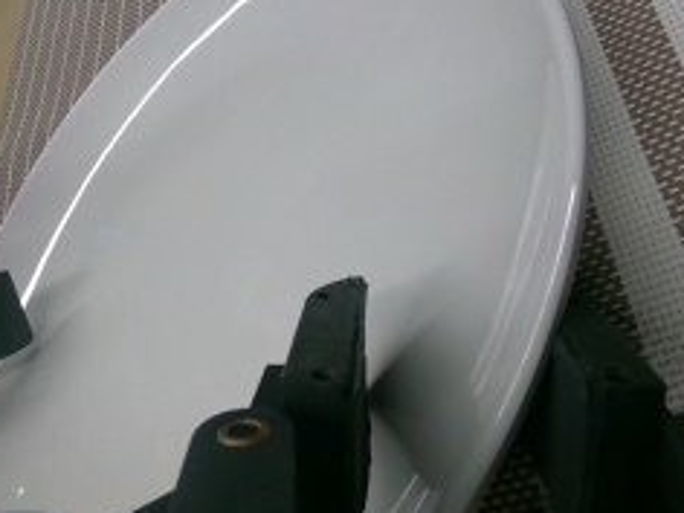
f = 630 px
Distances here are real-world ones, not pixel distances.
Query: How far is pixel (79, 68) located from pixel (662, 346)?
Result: 10.1 inches
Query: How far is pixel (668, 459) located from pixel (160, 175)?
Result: 6.7 inches
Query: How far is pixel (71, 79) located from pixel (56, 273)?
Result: 4.2 inches
